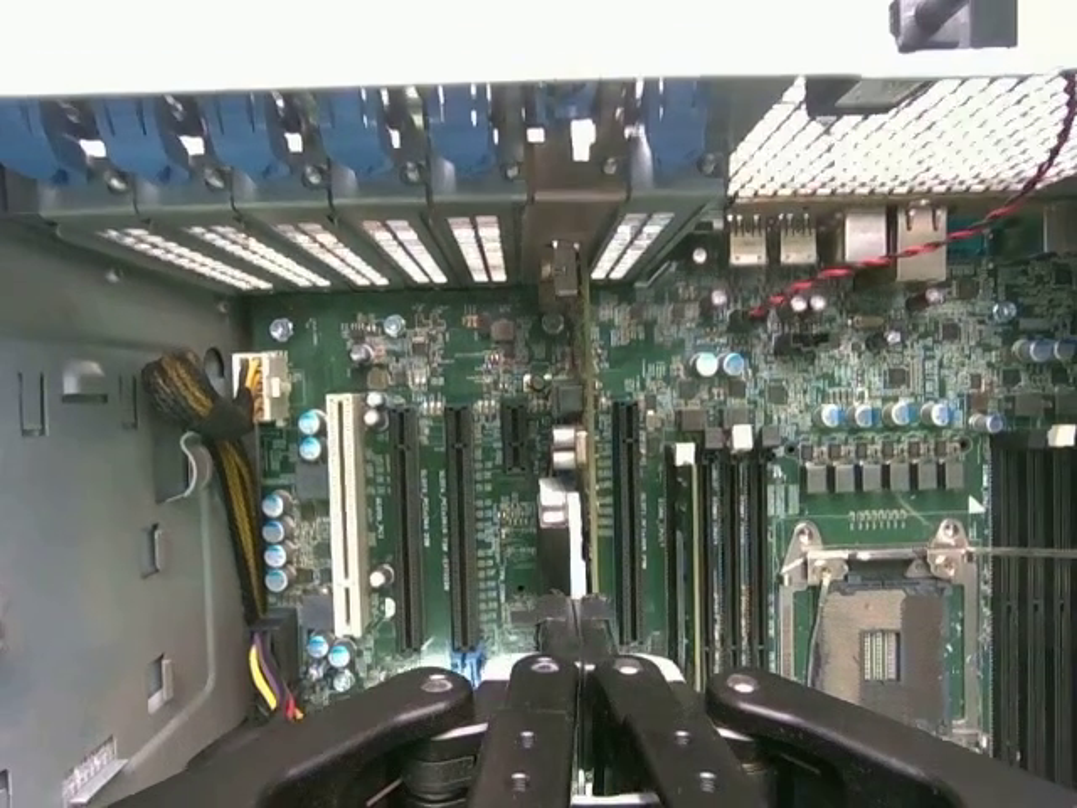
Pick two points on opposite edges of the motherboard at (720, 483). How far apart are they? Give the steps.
Actual size ~ 27.7 cm
Edge pixels: (263, 483), (997, 483)
Size in pixels = 997 - 263 = 734 px
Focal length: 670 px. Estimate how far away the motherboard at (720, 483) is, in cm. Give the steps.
Depth = focal length * actual size / size in pixels = 670 * 27.7 / 734 = 25.3 cm
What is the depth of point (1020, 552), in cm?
24.9
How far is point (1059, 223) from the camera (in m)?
0.224
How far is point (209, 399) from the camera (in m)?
0.180
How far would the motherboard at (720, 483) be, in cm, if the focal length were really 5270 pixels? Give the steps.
Depth = focal length * actual size / size in pixels = 5270 * 27.7 / 734 = 198.9 cm
